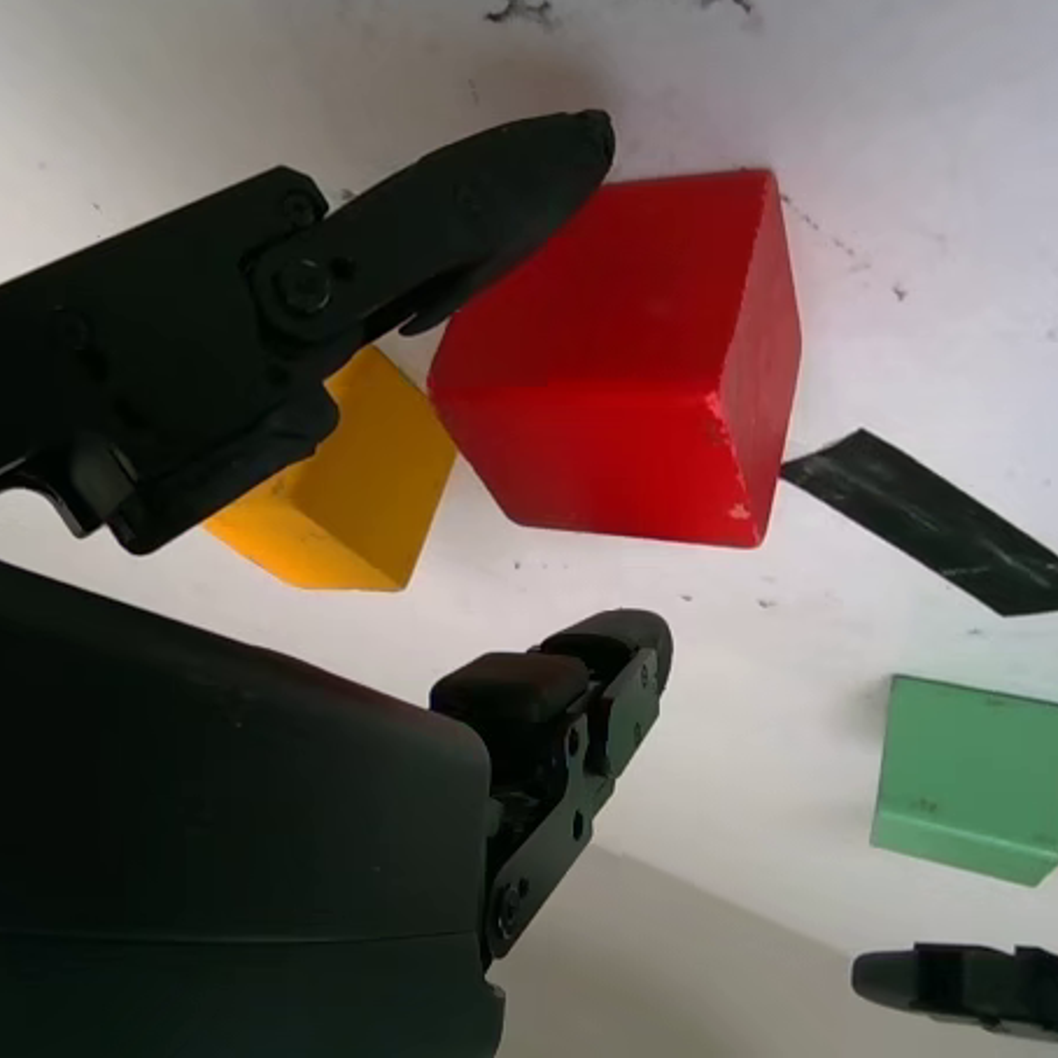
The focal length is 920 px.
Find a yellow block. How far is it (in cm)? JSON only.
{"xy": [353, 485], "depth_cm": 22.2}
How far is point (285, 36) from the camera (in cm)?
15.8
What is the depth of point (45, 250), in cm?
25.1
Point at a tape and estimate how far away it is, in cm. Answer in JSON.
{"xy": [944, 525], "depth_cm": 21.5}
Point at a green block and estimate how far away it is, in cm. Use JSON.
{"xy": [970, 779], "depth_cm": 27.2}
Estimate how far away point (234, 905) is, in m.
0.068
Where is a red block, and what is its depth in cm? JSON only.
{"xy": [630, 357], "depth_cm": 13.5}
